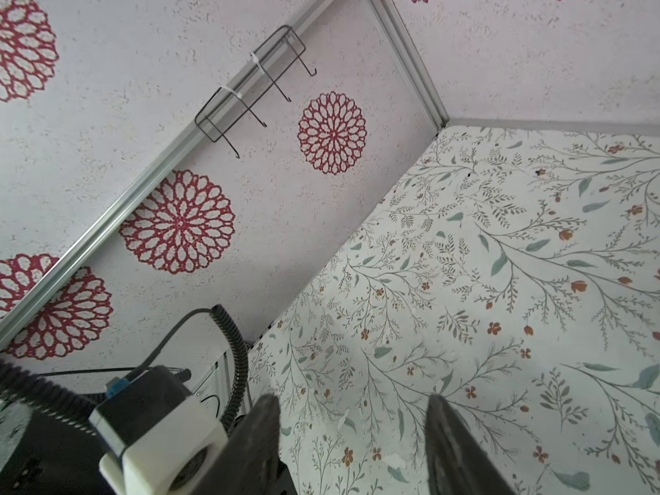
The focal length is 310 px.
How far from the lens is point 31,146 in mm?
531

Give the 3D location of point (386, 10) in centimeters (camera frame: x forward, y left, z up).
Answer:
(63.0, -12.2, 47.3)

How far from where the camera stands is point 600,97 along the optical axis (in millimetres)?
434

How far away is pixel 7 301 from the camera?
595 millimetres

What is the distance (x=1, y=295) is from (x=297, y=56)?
0.668m

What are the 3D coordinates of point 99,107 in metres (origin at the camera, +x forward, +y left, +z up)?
(0.543, 0.387, 0.223)

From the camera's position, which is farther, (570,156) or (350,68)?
(350,68)

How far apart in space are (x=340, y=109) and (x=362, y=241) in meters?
0.288

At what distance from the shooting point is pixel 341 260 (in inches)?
27.03

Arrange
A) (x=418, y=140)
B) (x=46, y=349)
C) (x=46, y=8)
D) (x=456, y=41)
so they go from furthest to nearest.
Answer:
1. (x=418, y=140)
2. (x=46, y=349)
3. (x=456, y=41)
4. (x=46, y=8)

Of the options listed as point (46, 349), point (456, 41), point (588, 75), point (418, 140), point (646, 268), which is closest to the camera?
point (646, 268)

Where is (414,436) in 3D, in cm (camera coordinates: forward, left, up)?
(37.4, -10.5, -21.4)

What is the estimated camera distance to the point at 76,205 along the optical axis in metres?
0.580

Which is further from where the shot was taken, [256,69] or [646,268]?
[256,69]

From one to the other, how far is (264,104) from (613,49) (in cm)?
57.3

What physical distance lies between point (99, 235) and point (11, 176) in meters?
0.143

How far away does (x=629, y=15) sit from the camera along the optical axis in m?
0.339

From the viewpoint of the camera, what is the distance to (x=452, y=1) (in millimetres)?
513

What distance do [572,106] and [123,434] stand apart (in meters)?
0.668

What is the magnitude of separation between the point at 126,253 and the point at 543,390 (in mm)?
711

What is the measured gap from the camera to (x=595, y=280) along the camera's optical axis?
331mm

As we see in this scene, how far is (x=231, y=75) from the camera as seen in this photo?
59.4 centimetres

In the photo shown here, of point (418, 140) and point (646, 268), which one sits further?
point (418, 140)
